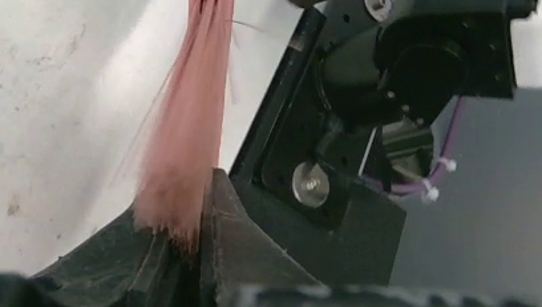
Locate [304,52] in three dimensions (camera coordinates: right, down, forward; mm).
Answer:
(23, -71, 405)

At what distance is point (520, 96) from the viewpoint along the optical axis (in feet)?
1.806

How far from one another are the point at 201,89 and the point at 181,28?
250 millimetres

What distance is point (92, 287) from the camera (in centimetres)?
7.1

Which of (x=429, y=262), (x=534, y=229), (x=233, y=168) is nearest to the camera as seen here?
(x=233, y=168)

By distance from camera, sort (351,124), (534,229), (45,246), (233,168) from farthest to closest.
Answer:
1. (534,229)
2. (351,124)
3. (233,168)
4. (45,246)

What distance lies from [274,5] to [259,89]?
6.5 cm

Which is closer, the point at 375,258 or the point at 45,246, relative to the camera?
the point at 45,246

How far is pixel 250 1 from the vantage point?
38.6 cm

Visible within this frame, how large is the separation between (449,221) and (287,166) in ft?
0.526

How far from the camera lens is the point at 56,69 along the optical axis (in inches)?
11.74

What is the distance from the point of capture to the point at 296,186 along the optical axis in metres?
0.374

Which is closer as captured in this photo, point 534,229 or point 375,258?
point 375,258

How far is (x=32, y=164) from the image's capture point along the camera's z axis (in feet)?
0.931

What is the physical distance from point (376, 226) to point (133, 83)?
0.198 metres

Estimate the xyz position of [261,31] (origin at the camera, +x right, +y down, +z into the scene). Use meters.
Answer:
(-0.007, -0.083, 0.386)

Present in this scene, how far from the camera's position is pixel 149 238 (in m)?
0.093

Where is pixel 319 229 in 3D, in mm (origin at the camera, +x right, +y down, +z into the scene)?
(30, 49, 383)

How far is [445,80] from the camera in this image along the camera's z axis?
310 mm

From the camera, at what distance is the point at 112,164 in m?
0.309

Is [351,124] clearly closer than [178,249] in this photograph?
No

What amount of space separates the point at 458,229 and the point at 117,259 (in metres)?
0.419

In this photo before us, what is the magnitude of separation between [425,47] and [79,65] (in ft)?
0.606
